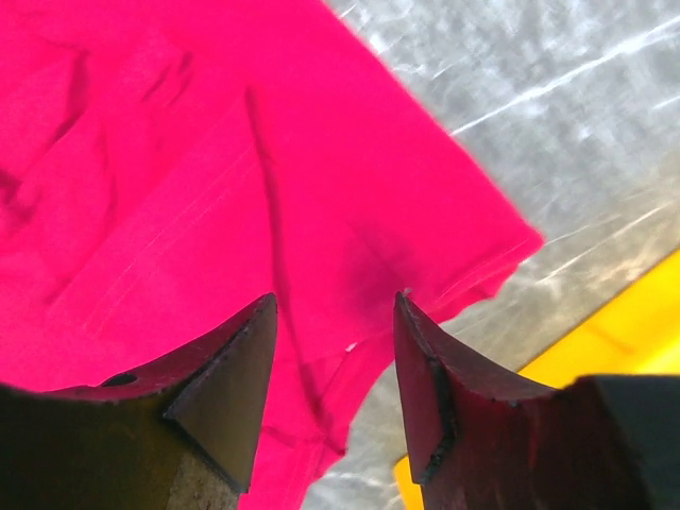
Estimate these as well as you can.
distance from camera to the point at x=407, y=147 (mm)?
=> Estimated at 212mm.
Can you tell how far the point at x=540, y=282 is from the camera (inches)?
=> Maybe 10.9in.
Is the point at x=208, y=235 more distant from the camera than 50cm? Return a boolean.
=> False
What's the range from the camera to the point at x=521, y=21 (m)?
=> I'd estimate 0.211m.
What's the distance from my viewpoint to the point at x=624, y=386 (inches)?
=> Somewhere near 1.3in.
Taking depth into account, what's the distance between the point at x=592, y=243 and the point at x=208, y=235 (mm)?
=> My estimate is 241mm.
